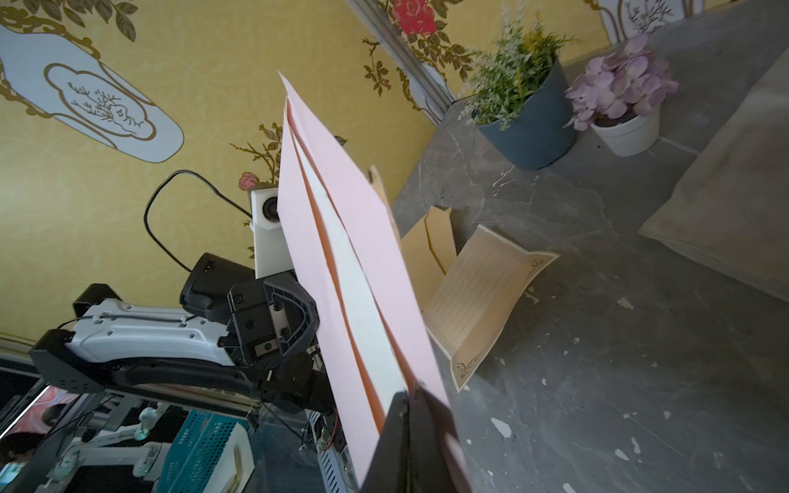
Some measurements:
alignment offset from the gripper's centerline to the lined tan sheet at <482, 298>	Right 115mm / down 161mm
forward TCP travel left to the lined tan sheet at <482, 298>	279mm
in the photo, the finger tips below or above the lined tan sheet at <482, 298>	Below
